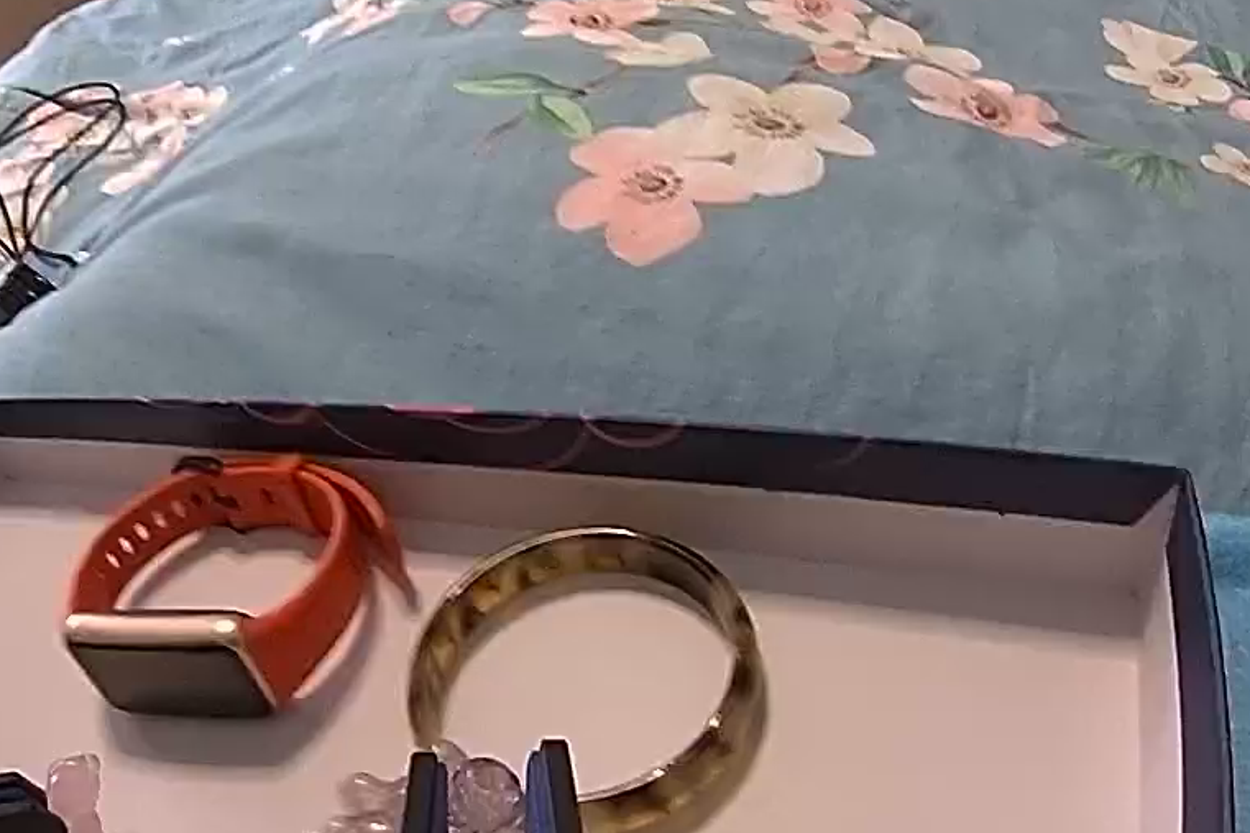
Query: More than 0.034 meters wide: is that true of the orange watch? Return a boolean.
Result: true
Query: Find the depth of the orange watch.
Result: 0.180 meters
